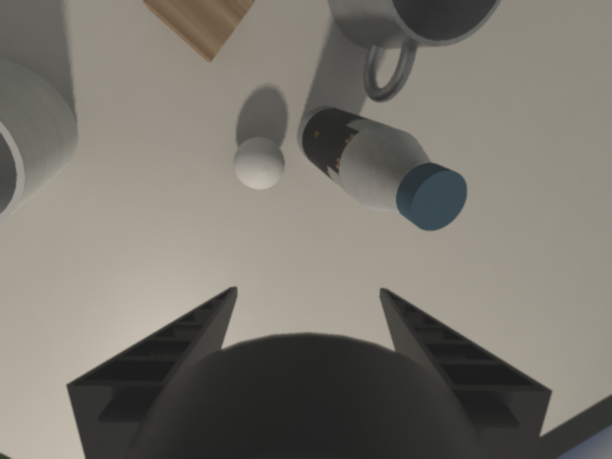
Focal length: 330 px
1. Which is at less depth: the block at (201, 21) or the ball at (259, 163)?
The block.
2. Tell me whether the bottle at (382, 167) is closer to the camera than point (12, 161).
Yes.
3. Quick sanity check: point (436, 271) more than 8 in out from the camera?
Yes.
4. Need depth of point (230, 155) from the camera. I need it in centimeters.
26.9 cm.
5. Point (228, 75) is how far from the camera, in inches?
9.6 in.
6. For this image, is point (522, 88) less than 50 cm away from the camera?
Yes.
